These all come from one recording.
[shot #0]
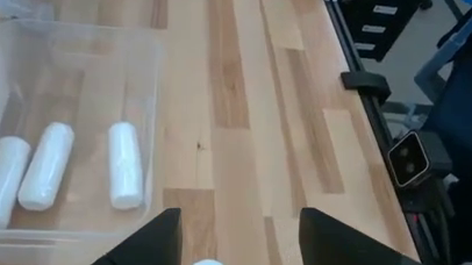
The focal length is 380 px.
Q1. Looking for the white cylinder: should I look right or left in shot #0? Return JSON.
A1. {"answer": "left"}

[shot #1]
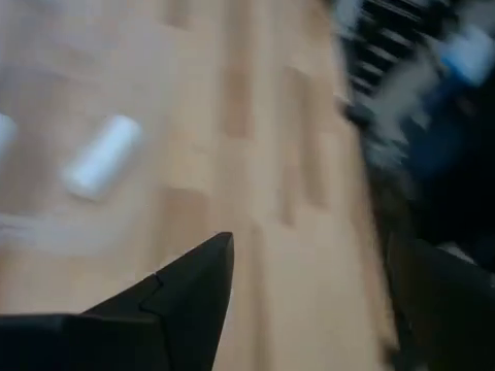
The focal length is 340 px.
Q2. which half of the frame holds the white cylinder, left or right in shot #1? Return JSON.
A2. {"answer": "left"}

